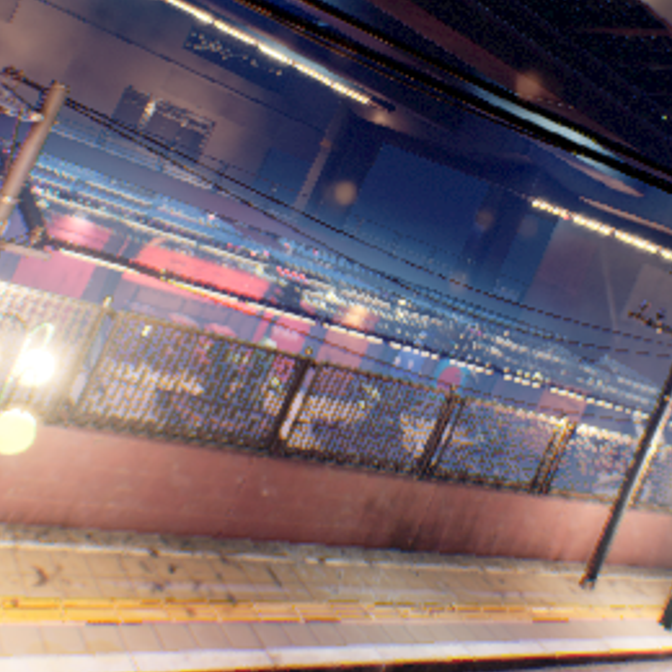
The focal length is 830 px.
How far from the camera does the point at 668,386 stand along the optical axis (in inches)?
509

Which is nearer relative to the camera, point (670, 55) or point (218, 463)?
point (218, 463)

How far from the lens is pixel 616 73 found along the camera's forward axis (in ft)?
59.7

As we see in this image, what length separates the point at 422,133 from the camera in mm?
39864

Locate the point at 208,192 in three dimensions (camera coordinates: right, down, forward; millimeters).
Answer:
(-5053, -6011, 33670)

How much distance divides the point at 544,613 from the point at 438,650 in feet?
8.77

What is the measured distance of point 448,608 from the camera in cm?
1103

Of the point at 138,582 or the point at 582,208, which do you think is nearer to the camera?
the point at 138,582

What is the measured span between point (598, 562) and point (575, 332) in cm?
3099

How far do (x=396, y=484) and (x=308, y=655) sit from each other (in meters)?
2.95

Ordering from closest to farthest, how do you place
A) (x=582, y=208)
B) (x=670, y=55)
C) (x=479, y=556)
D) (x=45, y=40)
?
(x=479, y=556) < (x=670, y=55) < (x=582, y=208) < (x=45, y=40)

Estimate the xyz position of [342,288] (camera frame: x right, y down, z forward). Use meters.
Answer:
(0.30, -1.66, 25.79)

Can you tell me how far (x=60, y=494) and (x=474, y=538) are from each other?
20.2 feet

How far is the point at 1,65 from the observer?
153 ft

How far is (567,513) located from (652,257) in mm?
29766

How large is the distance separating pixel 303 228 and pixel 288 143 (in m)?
23.0

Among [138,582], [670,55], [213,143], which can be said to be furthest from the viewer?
[213,143]

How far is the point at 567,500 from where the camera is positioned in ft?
45.0

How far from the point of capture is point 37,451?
8634mm

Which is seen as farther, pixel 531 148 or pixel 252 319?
pixel 252 319

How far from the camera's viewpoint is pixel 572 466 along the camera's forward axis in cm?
4192

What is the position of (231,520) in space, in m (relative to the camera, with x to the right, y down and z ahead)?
(-1.10, 1.93, 10.22)

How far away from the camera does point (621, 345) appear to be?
134ft
